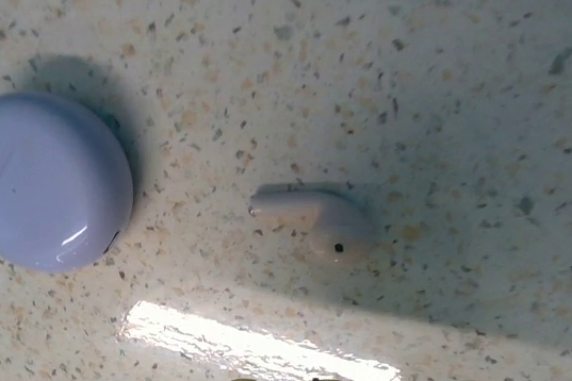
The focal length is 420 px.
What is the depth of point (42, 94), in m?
0.107
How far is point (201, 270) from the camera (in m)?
0.123
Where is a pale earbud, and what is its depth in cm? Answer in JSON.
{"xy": [341, 237], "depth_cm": 11.1}
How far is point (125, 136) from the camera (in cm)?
11.8
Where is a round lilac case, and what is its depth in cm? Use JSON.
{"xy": [43, 181], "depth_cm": 10.4}
